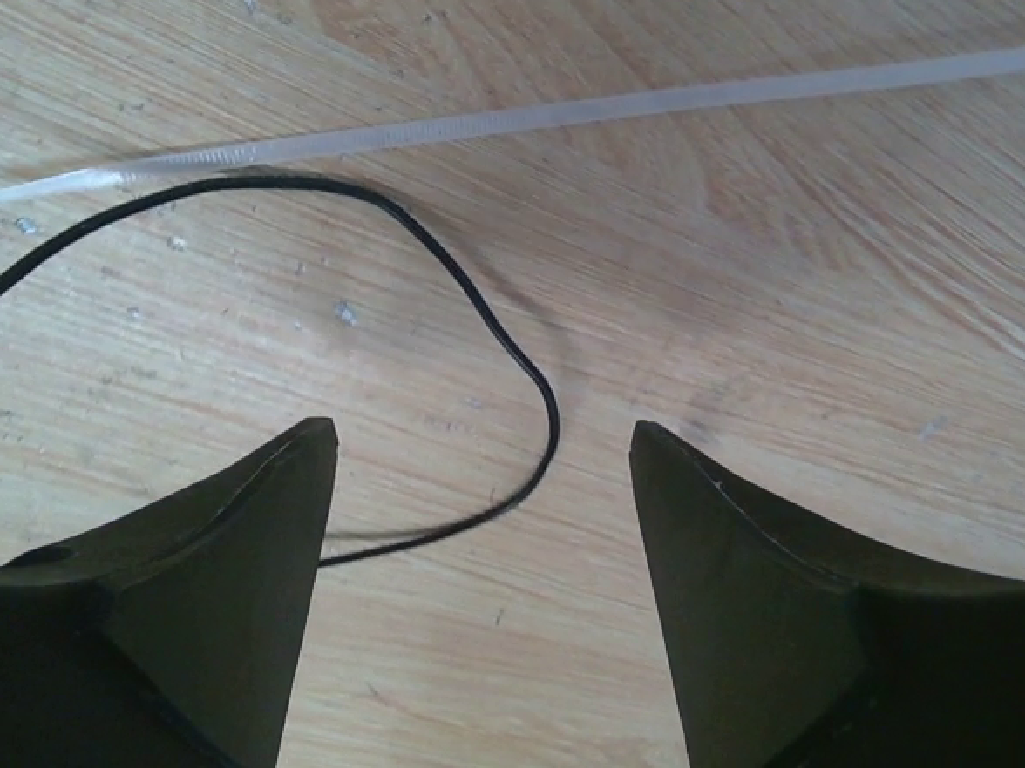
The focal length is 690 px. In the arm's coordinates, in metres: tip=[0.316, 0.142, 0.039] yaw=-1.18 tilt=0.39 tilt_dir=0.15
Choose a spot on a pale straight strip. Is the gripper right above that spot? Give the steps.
Pale straight strip: pixel (1011, 61)
Going straight down, the gripper lands at: (469, 370)
Error right in the image: about 0.123 m
Error up in the image: about 0.070 m
Image right, in the arm's axes = (cos(yaw), sin(yaw)) = (cos(-1.18), sin(-1.18)) = (0.381, -0.925)
Image up, in the arm's axes = (-sin(yaw), cos(yaw)) = (0.925, 0.381)
Move = error right * image right + error up * image up = 0.123 * (0.381, -0.925) + 0.070 * (0.925, 0.381) = (0.112, -0.087) m
Target = tip + move = (0.316, 0.142) + (0.112, -0.087) = (0.428, 0.055) m
Distance to move = sqrt(0.112^2 + (-0.087)^2) = 0.142 m
Lined up (within 0.02 m)? 0.142 >= 0.02, so no
